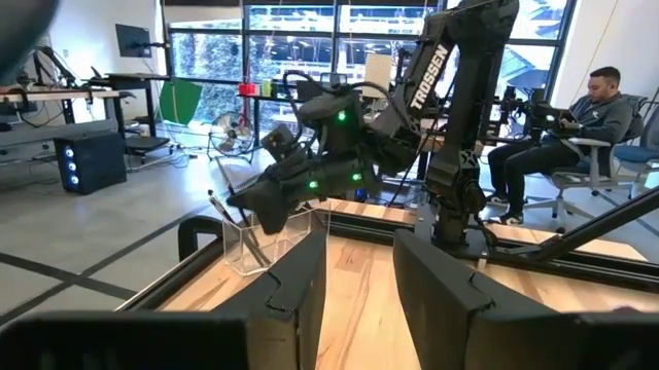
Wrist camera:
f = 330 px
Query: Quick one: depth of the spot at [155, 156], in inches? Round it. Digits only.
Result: 156
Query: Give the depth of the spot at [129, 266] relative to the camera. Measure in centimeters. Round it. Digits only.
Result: 192
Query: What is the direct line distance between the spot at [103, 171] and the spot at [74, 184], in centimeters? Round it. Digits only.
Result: 25
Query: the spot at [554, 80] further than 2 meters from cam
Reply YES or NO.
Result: YES
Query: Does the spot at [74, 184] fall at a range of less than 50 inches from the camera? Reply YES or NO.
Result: NO
